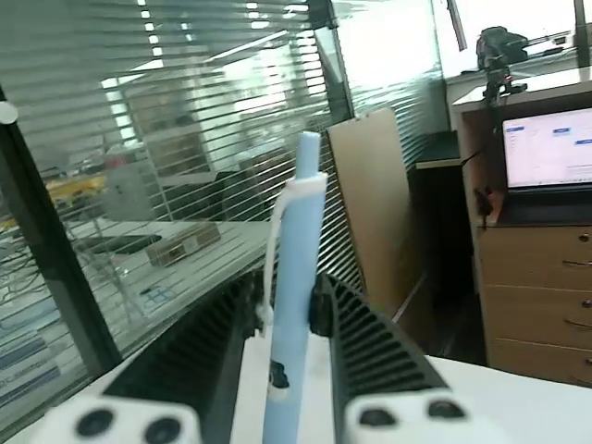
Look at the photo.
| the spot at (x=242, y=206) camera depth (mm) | 1156 |
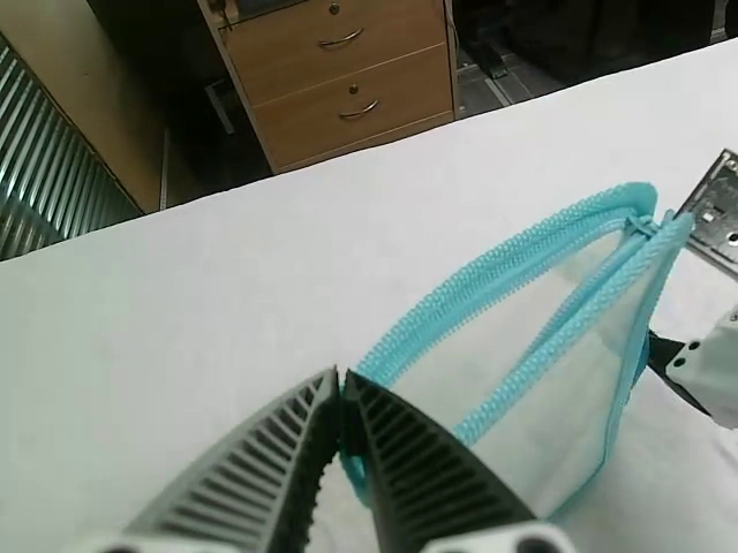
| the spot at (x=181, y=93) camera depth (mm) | 2478 |
